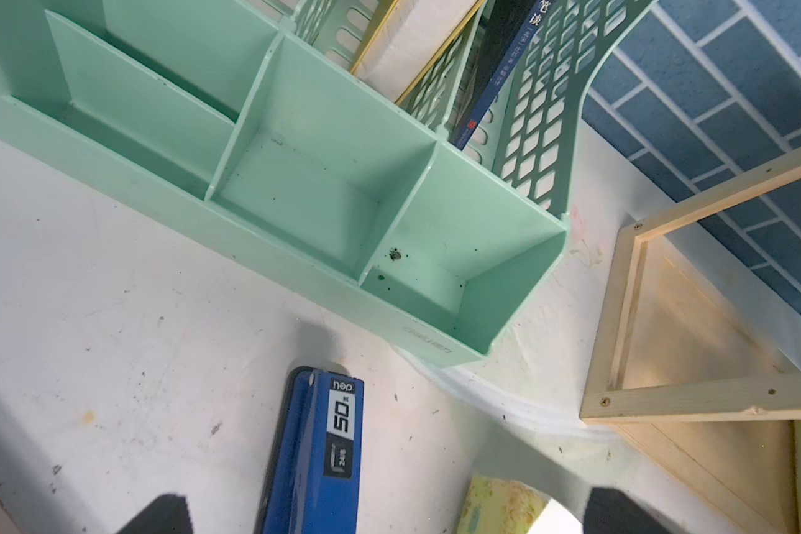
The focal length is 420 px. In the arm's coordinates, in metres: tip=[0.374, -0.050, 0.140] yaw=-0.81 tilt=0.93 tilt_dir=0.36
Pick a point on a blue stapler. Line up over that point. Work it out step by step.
Blue stapler: pixel (314, 480)
Spot straight below the gripper: (263, 464)
Offset right in the picture: about 0.013 m
Offset up in the picture: about -0.004 m
Picture right, in the arm's axes = (cos(yaw), sin(yaw)) = (cos(-0.81), sin(-0.81)) = (0.689, -0.724)
Picture up, in the arm's axes = (-sin(yaw), cos(yaw)) = (0.724, 0.689)
Move = offset right * picture right + offset up * picture up = 0.013 * (0.689, -0.724) + (-0.004) * (0.724, 0.689) = (0.006, -0.012) m
New position = tip + move = (0.374, -0.050) + (0.006, -0.012) = (0.380, -0.062) m
Distance to move = sqrt(0.006^2 + (-0.012)^2) = 0.013 m
Lined up before moving (within 0.02 m)? 0.013 < 0.02, so yes
